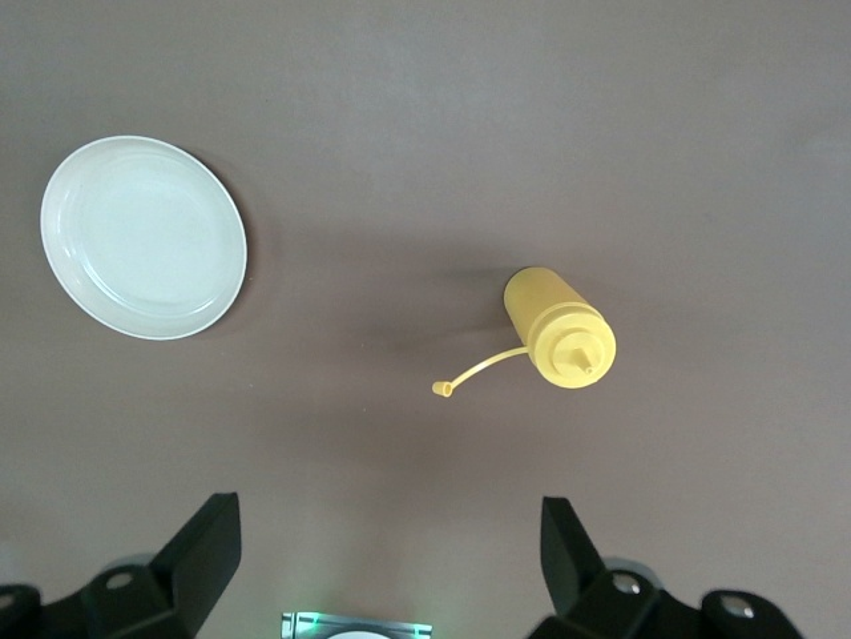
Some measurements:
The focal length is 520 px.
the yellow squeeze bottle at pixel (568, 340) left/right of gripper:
Right.
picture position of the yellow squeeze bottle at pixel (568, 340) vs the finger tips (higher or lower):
Higher.
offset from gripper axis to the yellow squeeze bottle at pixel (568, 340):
Right by 0.115 m; up by 0.021 m.
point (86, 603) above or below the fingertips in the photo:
Below.
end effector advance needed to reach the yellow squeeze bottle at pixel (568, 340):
0.216 m.
